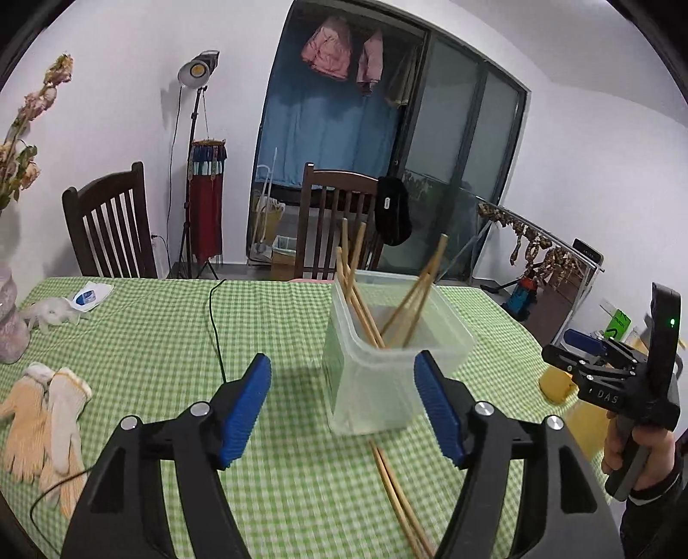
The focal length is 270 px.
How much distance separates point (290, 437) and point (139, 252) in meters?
0.839

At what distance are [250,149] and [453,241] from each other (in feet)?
6.726

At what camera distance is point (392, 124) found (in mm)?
2558

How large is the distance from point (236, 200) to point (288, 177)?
1.355m

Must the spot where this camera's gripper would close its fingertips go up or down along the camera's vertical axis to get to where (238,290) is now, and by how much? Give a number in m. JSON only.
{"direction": "up", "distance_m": 0.033}

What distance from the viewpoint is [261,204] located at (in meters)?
2.241

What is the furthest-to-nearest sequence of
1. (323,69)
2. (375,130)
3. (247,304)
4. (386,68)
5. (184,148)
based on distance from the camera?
1. (375,130)
2. (386,68)
3. (323,69)
4. (184,148)
5. (247,304)

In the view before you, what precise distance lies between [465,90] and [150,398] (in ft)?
8.739

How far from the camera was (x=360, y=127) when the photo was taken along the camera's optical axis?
262.5cm

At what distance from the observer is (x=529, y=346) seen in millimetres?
583

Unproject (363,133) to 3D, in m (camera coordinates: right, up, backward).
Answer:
(0.263, 1.810, -2.661)

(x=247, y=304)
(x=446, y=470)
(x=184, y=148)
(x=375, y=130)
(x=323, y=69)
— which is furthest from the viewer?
(x=375, y=130)

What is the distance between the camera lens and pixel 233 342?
420 mm

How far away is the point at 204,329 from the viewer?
0.427 m

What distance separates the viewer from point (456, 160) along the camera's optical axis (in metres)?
1.999

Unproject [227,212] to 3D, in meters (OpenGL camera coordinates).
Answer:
(-0.781, 0.533, -1.649)

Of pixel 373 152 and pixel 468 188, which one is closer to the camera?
pixel 468 188

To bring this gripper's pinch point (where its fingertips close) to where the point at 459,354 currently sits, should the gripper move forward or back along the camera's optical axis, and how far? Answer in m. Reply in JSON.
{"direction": "forward", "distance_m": 0.124}

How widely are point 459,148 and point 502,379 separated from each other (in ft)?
7.148

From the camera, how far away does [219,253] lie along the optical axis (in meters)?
1.627

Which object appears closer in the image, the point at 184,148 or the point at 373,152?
the point at 184,148

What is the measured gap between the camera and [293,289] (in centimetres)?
59.8

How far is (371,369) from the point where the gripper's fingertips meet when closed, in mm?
118

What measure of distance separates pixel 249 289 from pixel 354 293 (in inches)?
12.65

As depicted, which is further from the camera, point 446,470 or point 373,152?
point 373,152

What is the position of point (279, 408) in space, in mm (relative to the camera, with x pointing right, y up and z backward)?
(-85, -165, -336)

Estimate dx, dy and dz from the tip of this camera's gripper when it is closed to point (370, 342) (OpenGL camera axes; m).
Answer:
(0.038, -0.031, -0.195)
